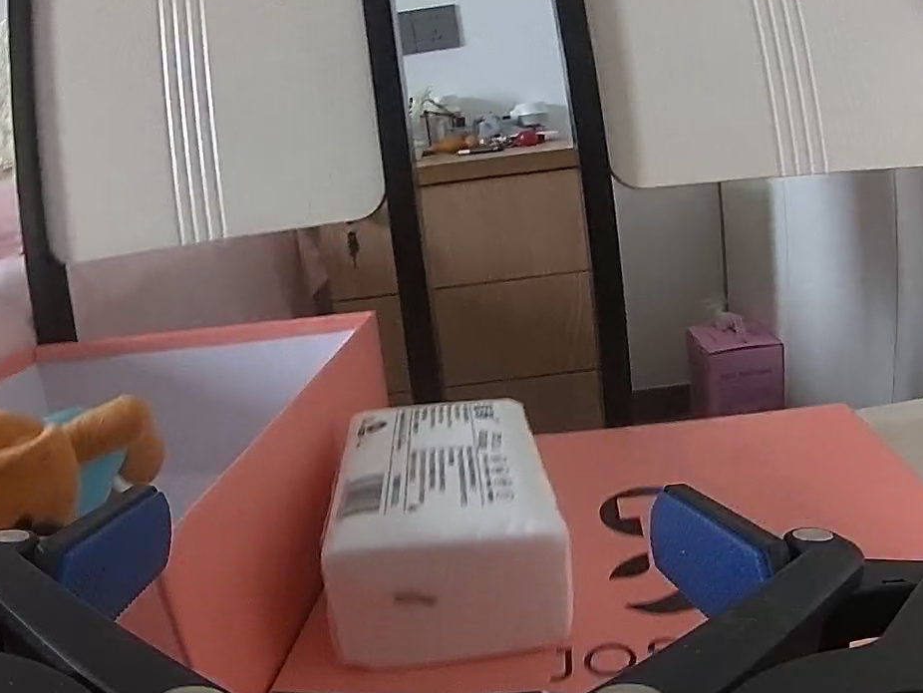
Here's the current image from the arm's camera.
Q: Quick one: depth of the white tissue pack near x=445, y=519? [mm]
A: That's 248 mm.
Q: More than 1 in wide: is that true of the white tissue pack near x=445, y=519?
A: yes
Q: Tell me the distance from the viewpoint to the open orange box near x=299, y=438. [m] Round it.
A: I'd say 0.32 m.
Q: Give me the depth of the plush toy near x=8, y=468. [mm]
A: It's roughly 290 mm from the lens.
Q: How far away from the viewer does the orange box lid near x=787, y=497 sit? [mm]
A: Estimated at 328 mm.
